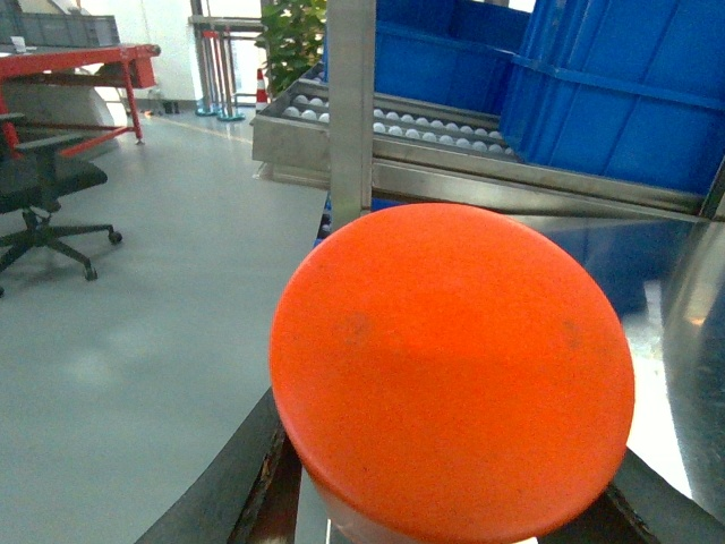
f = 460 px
(1) Where along the depth axis is point 534,101, counting from the camera?
Solution: 84.2 centimetres
(2) More than 200 centimetres between the camera and point 564,126? Answer yes or no.
Solution: No
(3) Estimate how far point 331,91 lies from point 564,126 in the physical scene.
Solution: 40.5 centimetres
(4) depth from camera for point 397,458
Solution: 6.1 centimetres
(5) what's the real distance point 43,179 to point 534,101
Solution: 191.1 centimetres
(6) What distance is point 437,425 from the camera at?
Solution: 6.1 centimetres
